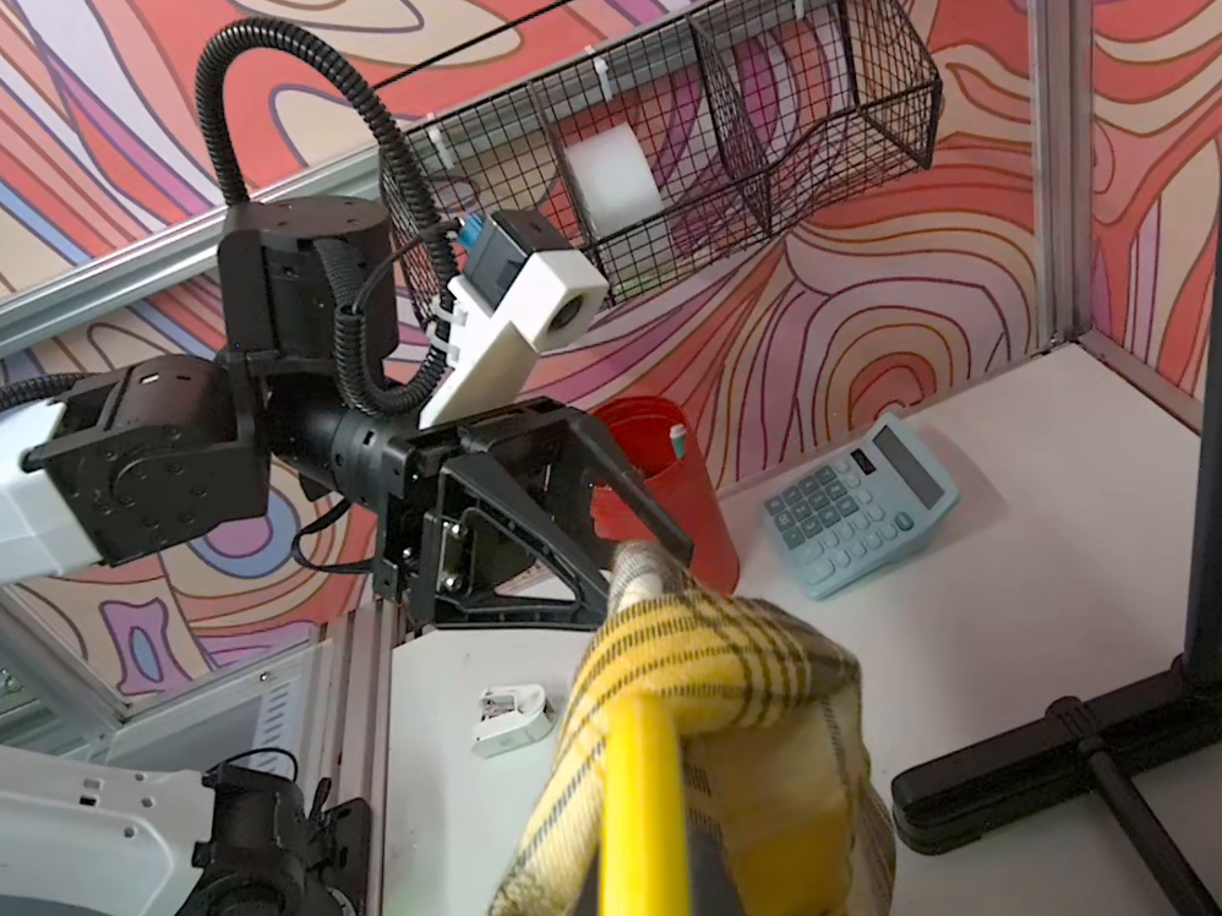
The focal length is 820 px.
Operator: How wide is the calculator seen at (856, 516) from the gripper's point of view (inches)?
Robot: 5.7 in
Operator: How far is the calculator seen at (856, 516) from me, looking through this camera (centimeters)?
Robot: 68.7 cm
